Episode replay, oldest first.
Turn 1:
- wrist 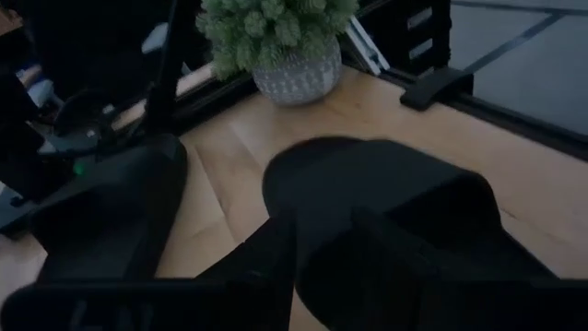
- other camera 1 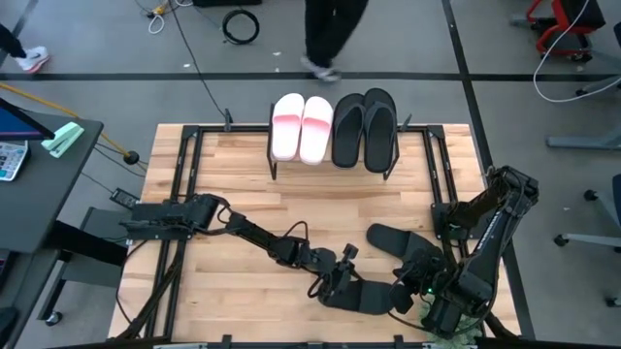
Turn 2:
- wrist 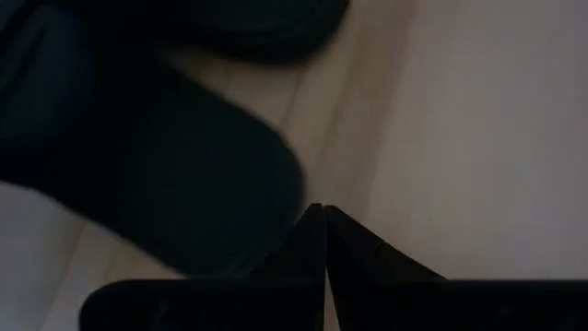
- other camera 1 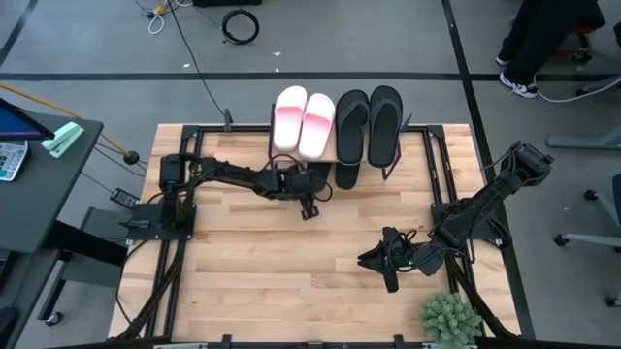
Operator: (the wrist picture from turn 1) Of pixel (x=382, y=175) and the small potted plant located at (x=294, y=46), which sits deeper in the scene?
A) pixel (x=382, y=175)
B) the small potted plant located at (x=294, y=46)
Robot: B
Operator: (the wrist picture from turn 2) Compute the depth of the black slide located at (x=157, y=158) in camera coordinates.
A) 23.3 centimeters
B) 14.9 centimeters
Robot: B
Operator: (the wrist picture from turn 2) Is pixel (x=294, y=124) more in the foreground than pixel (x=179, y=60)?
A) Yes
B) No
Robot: A
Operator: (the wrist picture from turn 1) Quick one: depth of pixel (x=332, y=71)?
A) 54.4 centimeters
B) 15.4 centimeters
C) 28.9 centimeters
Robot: C
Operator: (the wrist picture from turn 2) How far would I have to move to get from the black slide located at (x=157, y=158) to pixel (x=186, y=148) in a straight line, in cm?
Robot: 1.6 centimeters
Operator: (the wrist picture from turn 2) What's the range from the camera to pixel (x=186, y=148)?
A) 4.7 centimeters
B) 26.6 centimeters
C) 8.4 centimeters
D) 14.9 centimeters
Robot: D
